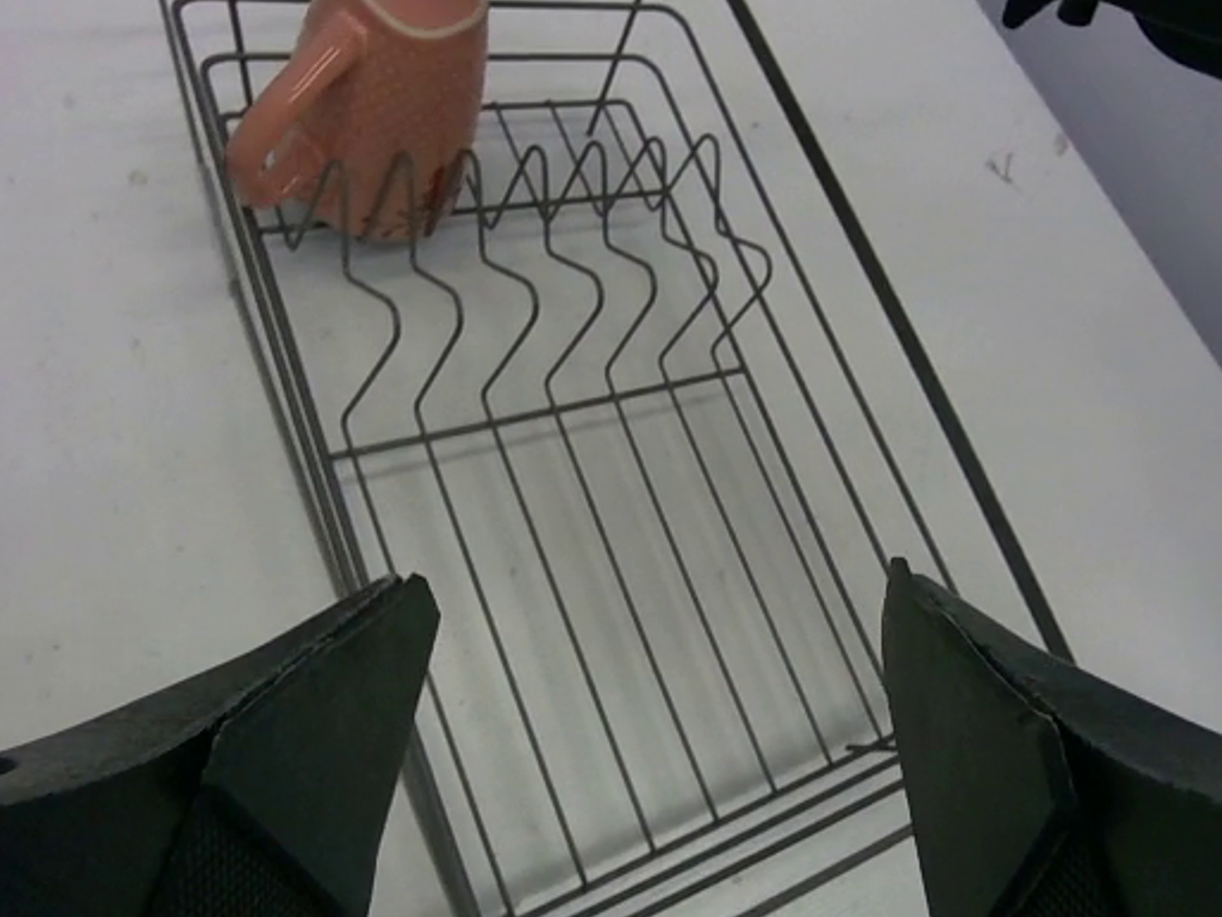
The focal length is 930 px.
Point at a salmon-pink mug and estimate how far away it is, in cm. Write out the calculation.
Location: (382, 79)
Opposite edges: (291, 56), (476, 109)
Span in pixels = sqrt((476 - 291)**2 + (109 - 56)**2) = 192 px
True span ~ 7.2 cm
Distance = focal length * true span / span in pixels = 930 * 7.2 / 192 = 34.9 cm
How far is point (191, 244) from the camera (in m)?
0.403
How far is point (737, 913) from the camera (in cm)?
38.9
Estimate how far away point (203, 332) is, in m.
0.391
